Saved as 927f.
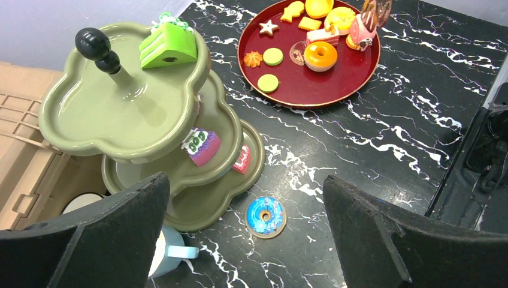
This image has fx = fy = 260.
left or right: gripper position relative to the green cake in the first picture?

right

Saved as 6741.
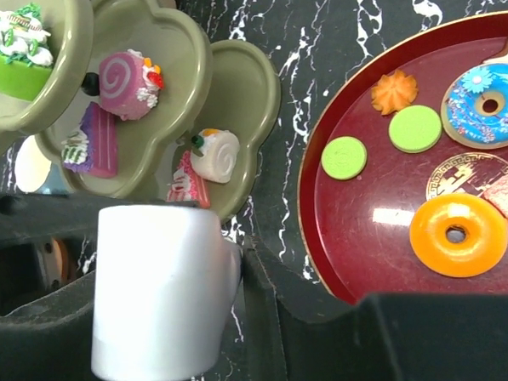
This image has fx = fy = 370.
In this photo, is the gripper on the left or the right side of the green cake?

right

